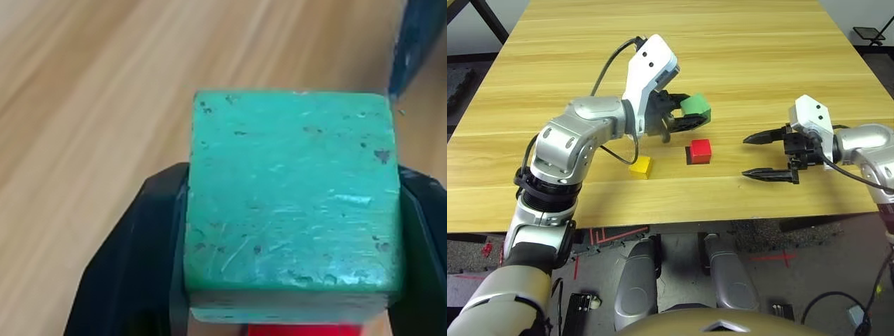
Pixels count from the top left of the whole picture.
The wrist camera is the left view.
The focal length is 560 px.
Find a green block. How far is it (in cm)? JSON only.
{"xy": [291, 205], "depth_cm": 10.2}
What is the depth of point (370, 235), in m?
0.100
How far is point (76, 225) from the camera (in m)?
0.263
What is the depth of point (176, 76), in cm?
32.1
